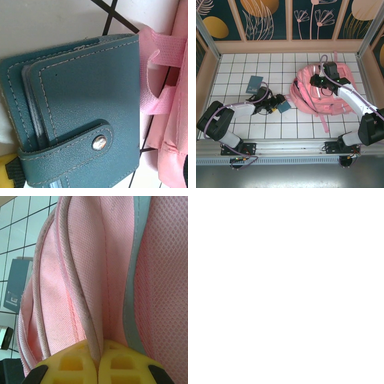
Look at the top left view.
side shift to align with the teal square at (x=85, y=110): Left 1.0 cm
the teal square at (x=85, y=110) height off gripper centerline, wrist view: Up 2.6 cm
